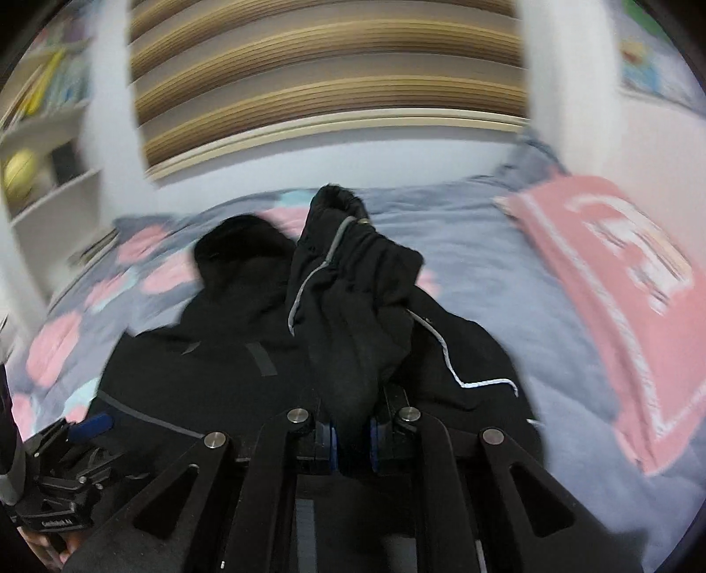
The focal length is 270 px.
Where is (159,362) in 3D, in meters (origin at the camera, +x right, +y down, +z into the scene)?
(-0.315, 0.114, 0.351)

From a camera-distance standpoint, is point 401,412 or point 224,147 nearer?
point 401,412

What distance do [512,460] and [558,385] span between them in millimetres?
346

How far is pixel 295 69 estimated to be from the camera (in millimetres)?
536

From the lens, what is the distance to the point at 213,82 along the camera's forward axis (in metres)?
0.535

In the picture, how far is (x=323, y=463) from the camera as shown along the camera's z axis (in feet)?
0.215

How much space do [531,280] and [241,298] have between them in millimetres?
552

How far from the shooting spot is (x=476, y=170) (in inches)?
28.50

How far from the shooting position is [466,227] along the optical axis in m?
0.604

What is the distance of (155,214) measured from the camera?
33.30 inches

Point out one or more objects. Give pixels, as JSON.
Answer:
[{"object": "pink pillow", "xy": [618, 287]}]

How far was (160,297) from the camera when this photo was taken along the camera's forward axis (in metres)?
0.550

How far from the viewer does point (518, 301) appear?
413 mm

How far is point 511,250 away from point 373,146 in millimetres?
483

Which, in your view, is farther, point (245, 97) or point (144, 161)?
point (144, 161)

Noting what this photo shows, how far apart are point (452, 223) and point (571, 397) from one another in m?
0.487

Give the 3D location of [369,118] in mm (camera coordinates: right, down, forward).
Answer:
(49, -483, 632)
